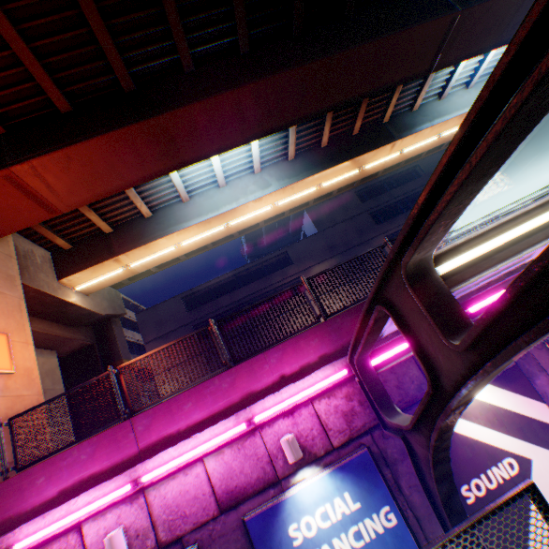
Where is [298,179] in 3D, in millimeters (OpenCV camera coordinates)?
(1113, -4429, 13838)

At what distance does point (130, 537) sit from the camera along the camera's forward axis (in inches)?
219

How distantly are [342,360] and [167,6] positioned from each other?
9.26 meters

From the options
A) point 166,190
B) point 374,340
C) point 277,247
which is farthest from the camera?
point 277,247

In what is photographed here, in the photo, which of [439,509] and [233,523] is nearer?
[439,509]

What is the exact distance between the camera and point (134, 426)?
6212mm

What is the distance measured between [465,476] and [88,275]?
46.6 ft

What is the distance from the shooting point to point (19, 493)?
5.86 m

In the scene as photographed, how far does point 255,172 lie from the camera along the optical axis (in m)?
13.9

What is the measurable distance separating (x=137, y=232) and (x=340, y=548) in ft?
40.7

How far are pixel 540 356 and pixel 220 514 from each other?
739 centimetres

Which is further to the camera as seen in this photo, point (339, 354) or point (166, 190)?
point (166, 190)

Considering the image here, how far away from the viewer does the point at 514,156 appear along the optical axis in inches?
832

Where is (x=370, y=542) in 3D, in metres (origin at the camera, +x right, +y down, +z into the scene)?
(1.71, 4.77, 5.37)

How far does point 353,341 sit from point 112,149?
8.12 m

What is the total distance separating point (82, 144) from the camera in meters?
7.85

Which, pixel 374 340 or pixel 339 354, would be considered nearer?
pixel 374 340

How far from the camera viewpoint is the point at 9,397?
737 centimetres

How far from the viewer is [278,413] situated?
19.9ft

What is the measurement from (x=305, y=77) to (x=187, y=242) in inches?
326

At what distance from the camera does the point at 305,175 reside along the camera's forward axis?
1391 cm

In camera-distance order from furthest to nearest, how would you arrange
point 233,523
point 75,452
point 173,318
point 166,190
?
point 173,318 > point 166,190 > point 75,452 > point 233,523

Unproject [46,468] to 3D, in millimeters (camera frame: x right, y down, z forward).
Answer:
(-4476, 3808, 5987)
